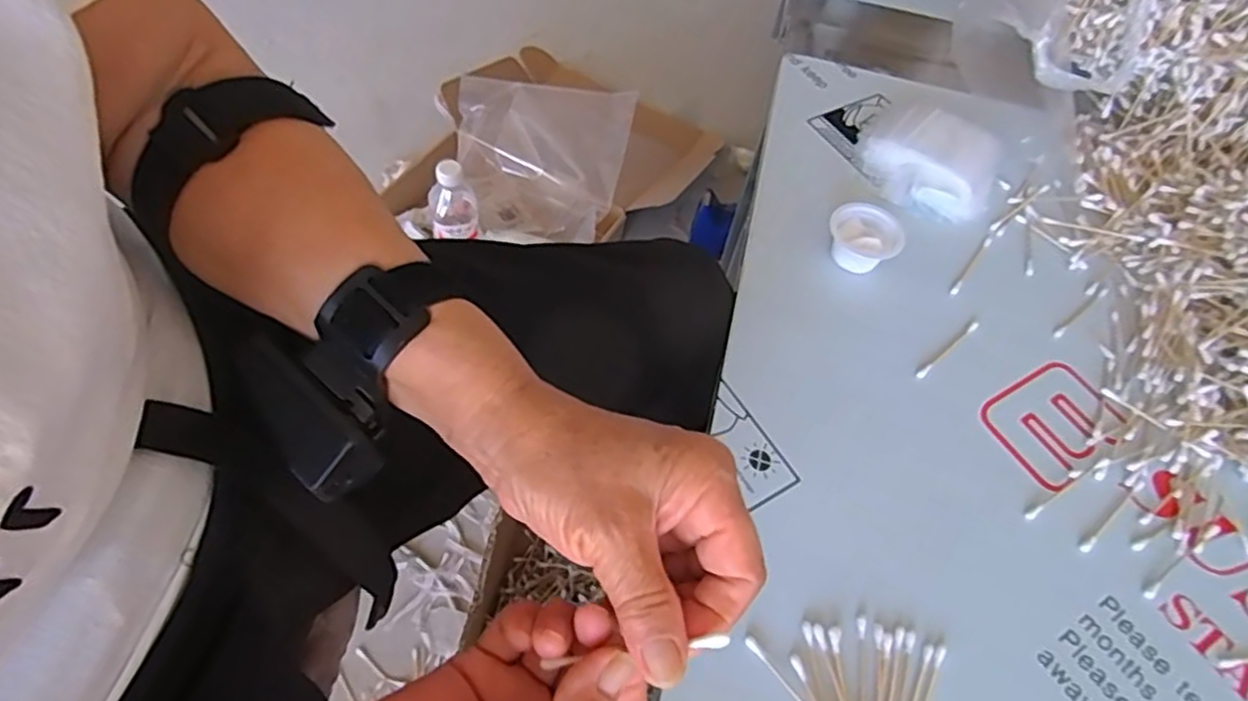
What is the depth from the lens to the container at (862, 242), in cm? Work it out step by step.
Opposite edges: (830, 235), (905, 235)
Physical size across the view ≈ 5.7 cm
Apparent size = 905 - 830 = 75 px
Focal length ≈ 690 px
Depth = focal length * physical size / apparent size = 690 * 5.7 / 75 = 52.4 cm
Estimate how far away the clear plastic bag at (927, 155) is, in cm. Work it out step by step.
Opposite edges: (859, 136), (995, 180)
Physical size across the view ≈ 11.9 cm
Apparent size = sqrt((995 - 859)^2 + (180 - 136)^2) = 143 px
Depth = focal length * physical size / apparent size = 690 * 11.9 / 143 = 57.4 cm
